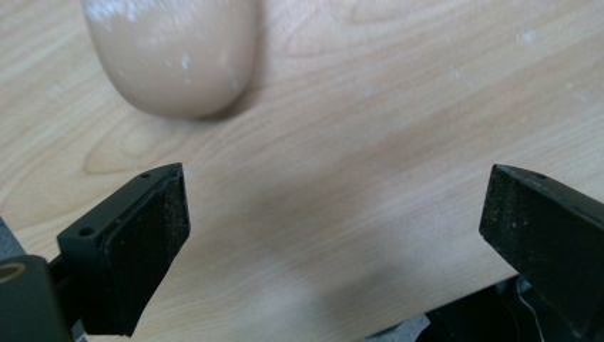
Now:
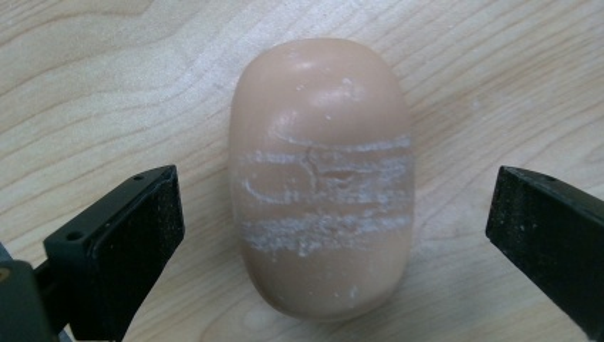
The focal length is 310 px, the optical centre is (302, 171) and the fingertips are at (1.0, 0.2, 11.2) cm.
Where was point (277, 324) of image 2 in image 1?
[156, 149]
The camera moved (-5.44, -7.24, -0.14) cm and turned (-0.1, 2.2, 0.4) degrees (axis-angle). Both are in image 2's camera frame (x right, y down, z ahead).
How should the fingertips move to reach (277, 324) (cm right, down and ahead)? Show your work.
Match in image 1: (156, 149)
Lens distortion: small
Corrected for the turn = (156, 149) rotated by (0.1, -2.2, -0.4) degrees = (141, 149)
Shift in y = 149 − 324 = -175 px
Pixels from centre = 149 − 171 = -22 px
Depth = (focal length × move down − pixels from centre × move ahead) / shift = (310 × (-7.24) − (-22) × (-0.14)) / (-175) = (-2244.4 − 3.08) / (-175) = -2247.48 / (-175) = 12.8 cm
Right of the camera = (x − centre x) × depth / focal length = (277 − 302) × 12.8 / 310 = -1.0 cm
Down from the camera = (y − centre y) × depth / focal length = (324 − 171) × 12.8 / 310 = 6.3 cm
From the fingertips = (right, down, depth) − fingertips = (-1.0, 6.3, 12.8) − (1.0, 0.2, 11.2) = (-2.0, 6.1, 1.6) cm
Between the fingers? no
